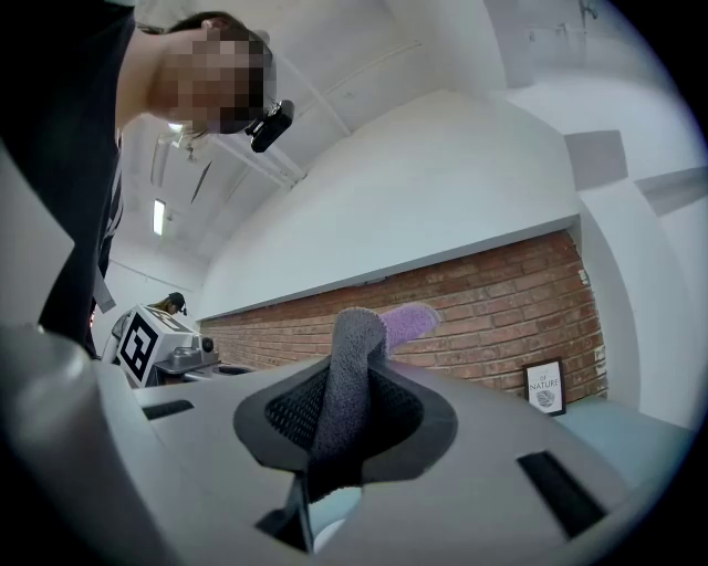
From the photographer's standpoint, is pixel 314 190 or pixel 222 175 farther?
pixel 222 175

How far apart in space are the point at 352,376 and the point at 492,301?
2.427ft

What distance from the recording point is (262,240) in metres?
1.739

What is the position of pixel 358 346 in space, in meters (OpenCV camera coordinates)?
(0.006, 0.041, 0.092)

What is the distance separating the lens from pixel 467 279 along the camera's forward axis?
0.633m

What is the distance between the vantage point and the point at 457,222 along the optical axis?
603mm

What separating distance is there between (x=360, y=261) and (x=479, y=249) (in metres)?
0.546

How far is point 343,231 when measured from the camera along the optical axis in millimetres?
987

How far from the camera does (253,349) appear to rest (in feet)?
4.613

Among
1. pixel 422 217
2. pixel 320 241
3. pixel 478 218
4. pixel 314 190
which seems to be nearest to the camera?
pixel 478 218

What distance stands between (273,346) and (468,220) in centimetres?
151.9

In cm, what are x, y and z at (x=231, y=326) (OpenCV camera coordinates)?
(-155.2, 66.8, 190.3)

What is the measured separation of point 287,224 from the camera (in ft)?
4.878

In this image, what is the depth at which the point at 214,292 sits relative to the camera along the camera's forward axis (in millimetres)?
2531

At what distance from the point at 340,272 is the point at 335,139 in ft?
5.520

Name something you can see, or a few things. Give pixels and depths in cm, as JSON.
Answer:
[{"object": "cloth", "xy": [356, 332], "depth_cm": 9.7}]

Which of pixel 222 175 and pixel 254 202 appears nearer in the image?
pixel 222 175

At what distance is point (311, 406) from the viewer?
0.078 m
